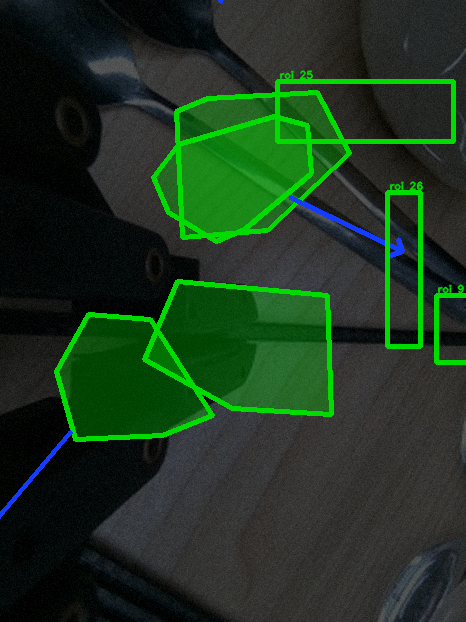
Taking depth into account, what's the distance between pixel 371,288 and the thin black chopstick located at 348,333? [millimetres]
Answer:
About 17 mm
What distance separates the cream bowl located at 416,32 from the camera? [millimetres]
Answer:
About 92 mm
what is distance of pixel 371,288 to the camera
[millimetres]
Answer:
About 134 mm
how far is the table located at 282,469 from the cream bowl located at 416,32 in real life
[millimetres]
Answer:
About 117 mm
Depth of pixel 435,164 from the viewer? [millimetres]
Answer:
About 118 mm
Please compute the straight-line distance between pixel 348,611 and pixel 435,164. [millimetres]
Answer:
About 140 mm
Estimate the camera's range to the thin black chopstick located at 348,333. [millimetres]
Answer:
About 131 mm
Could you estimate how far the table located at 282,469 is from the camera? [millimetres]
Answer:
About 125 mm
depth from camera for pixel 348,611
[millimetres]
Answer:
About 137 mm
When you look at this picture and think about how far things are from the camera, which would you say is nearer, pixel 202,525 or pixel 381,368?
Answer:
Pixel 202,525
